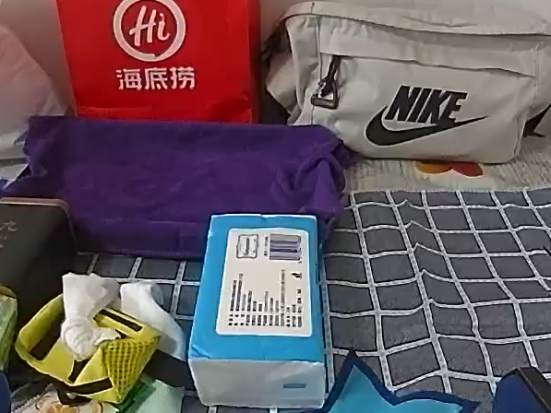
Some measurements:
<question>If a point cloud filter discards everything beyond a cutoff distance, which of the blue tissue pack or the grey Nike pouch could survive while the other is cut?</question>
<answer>the blue tissue pack</answer>
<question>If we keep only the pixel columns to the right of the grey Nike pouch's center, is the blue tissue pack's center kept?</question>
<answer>no</answer>
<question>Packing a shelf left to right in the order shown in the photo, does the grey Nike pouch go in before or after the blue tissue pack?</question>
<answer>after</answer>
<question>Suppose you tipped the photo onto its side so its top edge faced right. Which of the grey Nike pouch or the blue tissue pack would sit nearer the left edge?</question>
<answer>the blue tissue pack</answer>
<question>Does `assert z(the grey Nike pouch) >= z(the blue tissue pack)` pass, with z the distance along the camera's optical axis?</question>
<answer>yes</answer>
